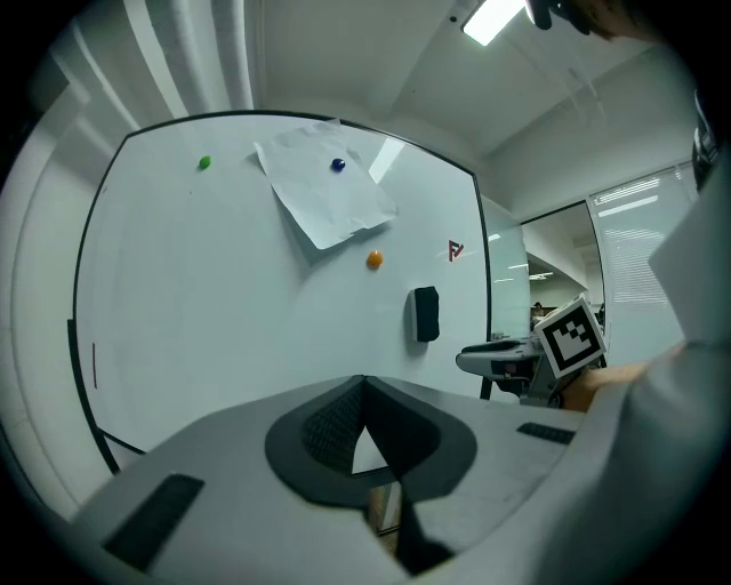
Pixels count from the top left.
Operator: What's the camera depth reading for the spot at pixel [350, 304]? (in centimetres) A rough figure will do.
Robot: 32cm
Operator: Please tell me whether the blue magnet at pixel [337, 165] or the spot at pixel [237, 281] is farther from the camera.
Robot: the blue magnet at pixel [337, 165]
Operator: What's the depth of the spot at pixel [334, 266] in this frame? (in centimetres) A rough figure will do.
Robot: 32cm
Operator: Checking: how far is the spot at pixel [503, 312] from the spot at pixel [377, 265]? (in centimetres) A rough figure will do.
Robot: 185cm
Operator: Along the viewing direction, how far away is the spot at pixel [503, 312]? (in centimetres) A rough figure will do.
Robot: 152cm
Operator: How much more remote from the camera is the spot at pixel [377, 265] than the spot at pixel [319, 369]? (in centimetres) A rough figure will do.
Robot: 5cm
